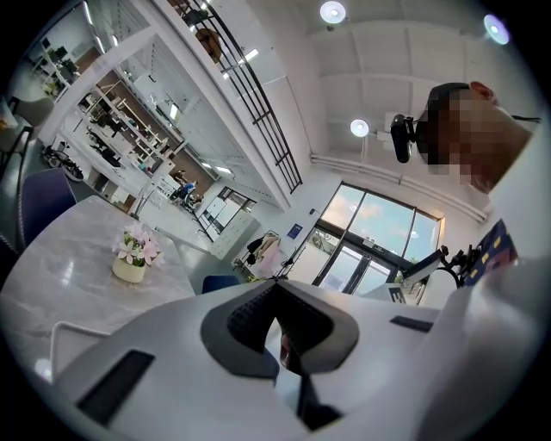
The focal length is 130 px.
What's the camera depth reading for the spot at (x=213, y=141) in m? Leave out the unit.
3.42
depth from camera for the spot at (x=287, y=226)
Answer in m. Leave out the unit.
3.91
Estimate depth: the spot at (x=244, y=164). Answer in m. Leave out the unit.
3.31
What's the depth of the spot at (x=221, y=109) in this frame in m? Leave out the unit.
1.84
